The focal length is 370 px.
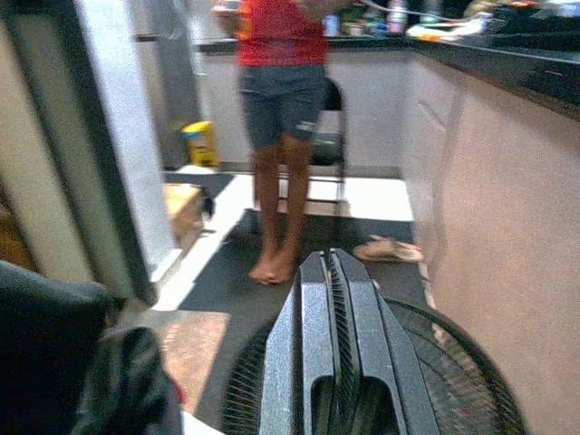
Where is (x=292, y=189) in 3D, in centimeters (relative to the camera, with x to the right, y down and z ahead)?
(0.5, -8.2, 131.7)

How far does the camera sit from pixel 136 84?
1.063m

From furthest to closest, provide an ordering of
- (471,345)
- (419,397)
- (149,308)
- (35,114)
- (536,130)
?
1. (149,308)
2. (35,114)
3. (536,130)
4. (471,345)
5. (419,397)

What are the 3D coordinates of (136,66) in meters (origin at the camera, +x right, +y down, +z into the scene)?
(-0.447, -0.422, 1.052)

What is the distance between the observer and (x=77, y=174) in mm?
924

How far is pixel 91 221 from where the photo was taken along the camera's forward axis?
3.205ft

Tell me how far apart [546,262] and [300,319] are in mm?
587

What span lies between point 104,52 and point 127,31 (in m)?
0.112

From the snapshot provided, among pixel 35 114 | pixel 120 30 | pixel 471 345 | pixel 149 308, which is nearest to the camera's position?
pixel 471 345

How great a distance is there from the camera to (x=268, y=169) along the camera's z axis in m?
1.305

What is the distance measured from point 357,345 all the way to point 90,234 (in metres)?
1.066

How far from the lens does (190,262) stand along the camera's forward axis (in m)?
1.420

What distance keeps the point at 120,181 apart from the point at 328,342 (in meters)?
1.072

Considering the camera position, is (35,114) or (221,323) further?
(221,323)

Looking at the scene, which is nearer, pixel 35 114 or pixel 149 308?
pixel 35 114

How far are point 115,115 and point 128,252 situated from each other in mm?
400

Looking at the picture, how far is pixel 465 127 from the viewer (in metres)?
0.963

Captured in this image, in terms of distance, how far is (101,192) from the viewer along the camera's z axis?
39.65 inches

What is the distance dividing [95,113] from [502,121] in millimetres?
954

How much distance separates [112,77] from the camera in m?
0.980

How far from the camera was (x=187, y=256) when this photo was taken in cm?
145.2

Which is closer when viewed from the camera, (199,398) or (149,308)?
(199,398)

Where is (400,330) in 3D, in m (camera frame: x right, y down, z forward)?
(0.022, 0.024, 0.075)
